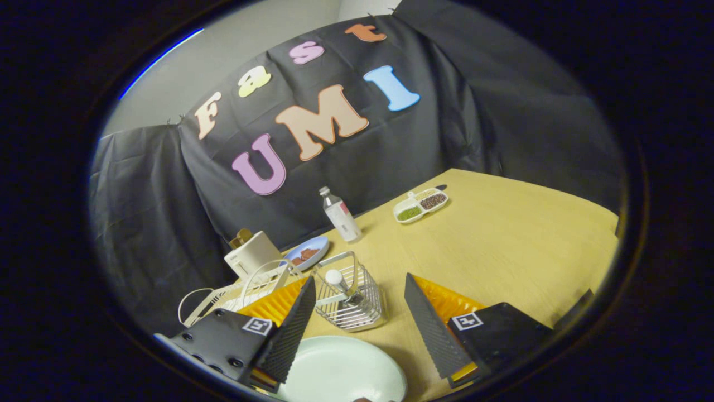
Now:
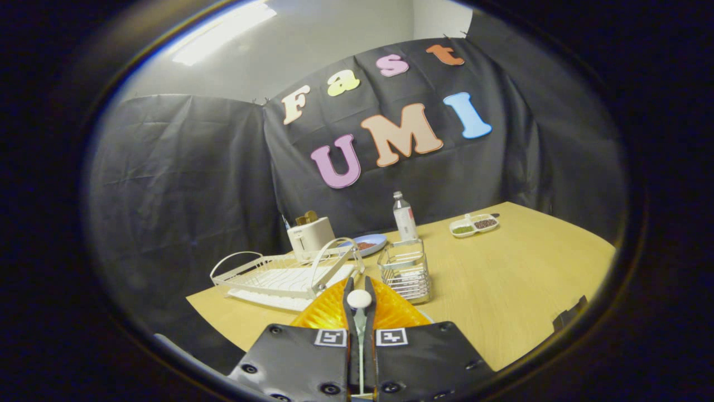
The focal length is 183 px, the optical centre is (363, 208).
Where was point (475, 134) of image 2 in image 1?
[402, 105]
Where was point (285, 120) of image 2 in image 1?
[200, 135]
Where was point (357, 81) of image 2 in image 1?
[268, 76]
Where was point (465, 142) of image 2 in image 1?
[393, 116]
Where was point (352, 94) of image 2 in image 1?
[264, 90]
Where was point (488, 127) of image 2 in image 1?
[416, 96]
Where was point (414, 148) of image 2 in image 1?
[337, 133]
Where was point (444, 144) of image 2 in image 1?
[370, 122]
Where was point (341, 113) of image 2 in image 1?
[254, 113]
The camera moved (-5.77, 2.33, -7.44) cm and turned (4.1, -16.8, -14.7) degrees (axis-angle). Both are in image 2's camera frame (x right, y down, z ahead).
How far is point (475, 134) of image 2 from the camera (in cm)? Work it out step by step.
Match in image 1: (402, 105)
Lens distortion: too large to triangulate
Depth by eye ≈ 66.7 cm
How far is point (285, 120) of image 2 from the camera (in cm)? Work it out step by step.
Match in image 1: (200, 135)
Lens distortion: too large to triangulate
Depth by eye ≈ 104.5 cm
